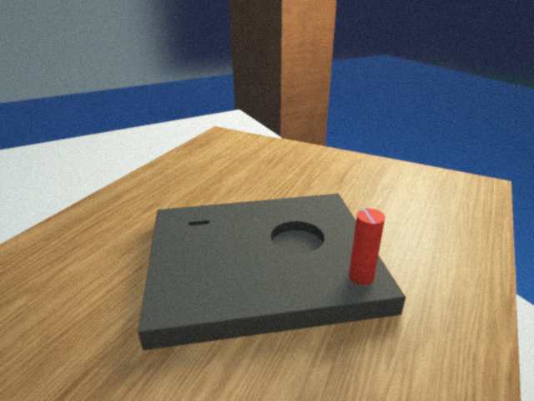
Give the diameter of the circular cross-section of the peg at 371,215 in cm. ~1.9 cm
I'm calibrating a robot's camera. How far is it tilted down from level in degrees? ~31°
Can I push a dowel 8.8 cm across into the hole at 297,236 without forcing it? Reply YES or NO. NO
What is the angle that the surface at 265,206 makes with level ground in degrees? ~0°
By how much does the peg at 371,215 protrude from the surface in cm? ~5.4 cm
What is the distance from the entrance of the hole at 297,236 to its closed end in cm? ~1.0 cm
